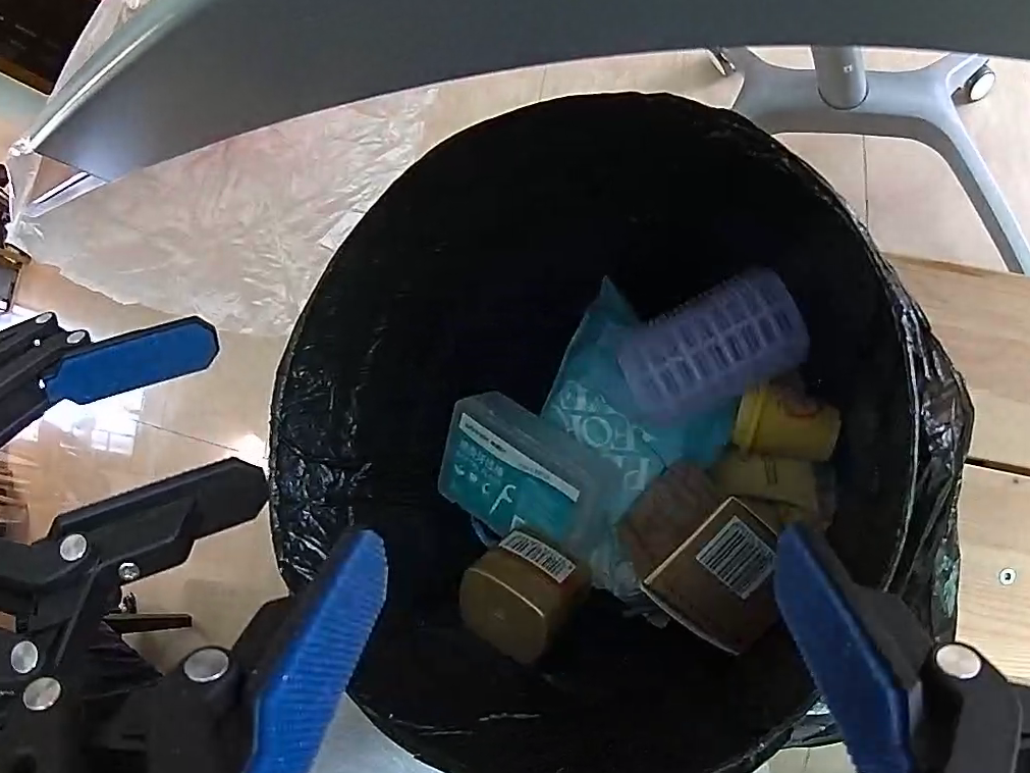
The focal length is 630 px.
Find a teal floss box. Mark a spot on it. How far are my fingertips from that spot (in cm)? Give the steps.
Where the fingertips would meet: at (591, 556), depth ≈ 12.9 cm
Teal floss box: at (513, 475), depth ≈ 26.4 cm
Ahead = object depth - fingertip depth = 26.4 - 12.9 = 13.5 cm
Right of the fingertips ≈ -3.2 cm
Down from the fingertips ≈ 0.3 cm
Total distance = √(ahead² + right² + down²) = √(13.5² + (-3.2)² + 0.3²) = 13.9 cm
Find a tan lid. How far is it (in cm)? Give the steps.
Position in the image: (519, 598)
Edge pixels: (474, 563), (563, 624)
Apparent size = √((563 - 474)² + (624 - 563)²) = 108 px
Physical size ≈ 4.4 cm
Distance from the camera = focal length · physical size / apparent size = 630 · 4.4 / 108 = 25.7 cm
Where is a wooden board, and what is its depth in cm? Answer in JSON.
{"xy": [1023, 429], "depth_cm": 32.1}
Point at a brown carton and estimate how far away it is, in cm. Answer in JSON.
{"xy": [712, 572], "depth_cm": 22.0}
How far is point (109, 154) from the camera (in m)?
0.138
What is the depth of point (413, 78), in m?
0.090
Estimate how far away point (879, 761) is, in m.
0.060
